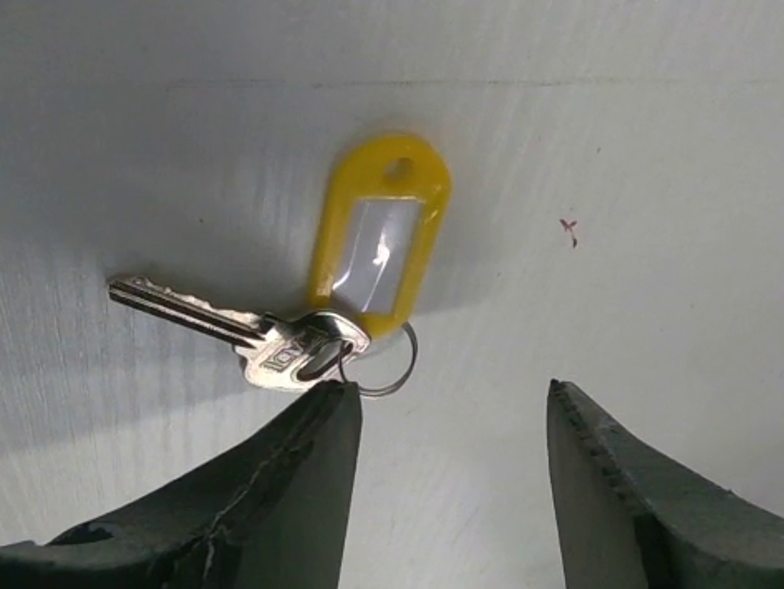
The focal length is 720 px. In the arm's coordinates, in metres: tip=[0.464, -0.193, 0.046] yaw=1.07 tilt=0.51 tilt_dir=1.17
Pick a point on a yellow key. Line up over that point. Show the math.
Yellow key: pixel (383, 231)
Going straight down, the gripper lands at: (405, 323)
Gap right in the image ~ -0.003 m
Gap up in the image ~ 0.028 m
Image right, in the arm's axes = (cos(yaw), sin(yaw)) = (cos(1.07), sin(1.07)) = (0.480, 0.877)
Image up, in the arm's axes = (-sin(yaw), cos(yaw)) = (-0.877, 0.480)
Move = gap right * image right + gap up * image up = -0.003 * (0.480, 0.877) + 0.028 * (-0.877, 0.480) = (-0.026, 0.011) m
New position = tip + move = (0.464, -0.193) + (-0.026, 0.011) = (0.438, -0.182) m
Distance to move = sqrt((-0.026)**2 + 0.011**2) = 0.028 m
Lined up before moving (within 0.02 m)? 0.028 >= 0.02, so no
